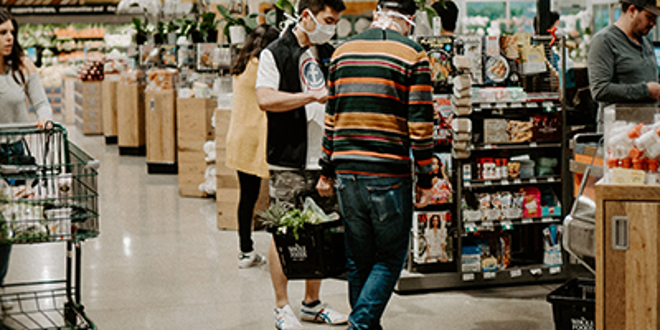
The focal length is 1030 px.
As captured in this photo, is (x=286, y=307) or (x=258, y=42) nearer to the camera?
(x=286, y=307)

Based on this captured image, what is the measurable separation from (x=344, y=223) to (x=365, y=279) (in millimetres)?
284

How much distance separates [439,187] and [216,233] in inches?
107

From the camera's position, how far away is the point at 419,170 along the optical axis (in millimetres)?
4585

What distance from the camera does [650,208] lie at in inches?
142

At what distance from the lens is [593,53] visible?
19.1 feet

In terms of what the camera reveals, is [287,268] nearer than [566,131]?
Yes

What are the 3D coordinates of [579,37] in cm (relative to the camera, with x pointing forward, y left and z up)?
(1423, -338, 174)

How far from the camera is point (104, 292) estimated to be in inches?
245

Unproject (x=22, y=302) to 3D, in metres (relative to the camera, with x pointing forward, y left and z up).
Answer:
(5.89, 1.77, -0.79)

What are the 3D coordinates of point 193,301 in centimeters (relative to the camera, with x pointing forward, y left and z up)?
(597, 79, -79)

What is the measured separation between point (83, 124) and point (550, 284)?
12339 mm

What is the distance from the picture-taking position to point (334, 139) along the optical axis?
4746mm

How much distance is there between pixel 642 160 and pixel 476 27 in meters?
13.3

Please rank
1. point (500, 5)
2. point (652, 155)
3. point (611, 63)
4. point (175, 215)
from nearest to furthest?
1. point (652, 155)
2. point (611, 63)
3. point (175, 215)
4. point (500, 5)

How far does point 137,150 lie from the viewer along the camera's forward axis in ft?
45.3

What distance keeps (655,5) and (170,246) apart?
382 cm

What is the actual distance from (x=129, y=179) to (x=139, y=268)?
4.64 m

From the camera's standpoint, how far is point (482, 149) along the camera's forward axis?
19.8 ft

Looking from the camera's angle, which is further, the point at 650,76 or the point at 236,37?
the point at 236,37

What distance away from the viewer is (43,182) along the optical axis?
471 cm

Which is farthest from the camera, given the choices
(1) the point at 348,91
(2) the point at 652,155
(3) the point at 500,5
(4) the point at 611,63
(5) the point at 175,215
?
(3) the point at 500,5

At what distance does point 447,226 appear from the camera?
6.07m
